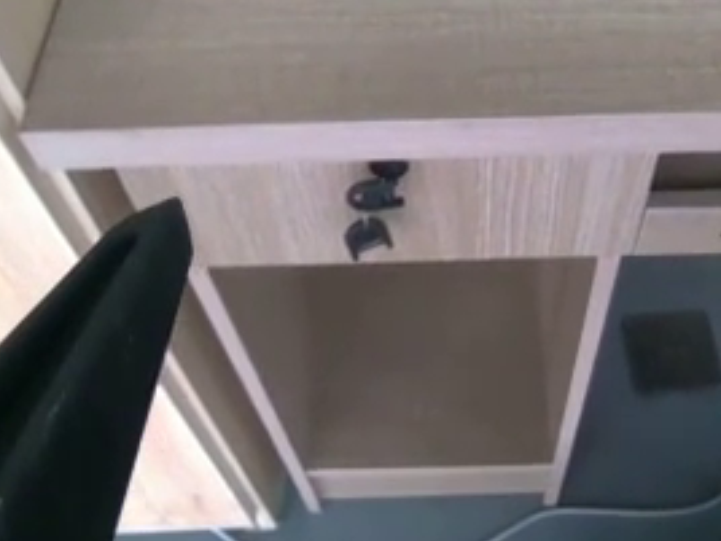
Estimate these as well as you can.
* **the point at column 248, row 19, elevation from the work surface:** 0 millimeters
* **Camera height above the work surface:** 317 millimeters
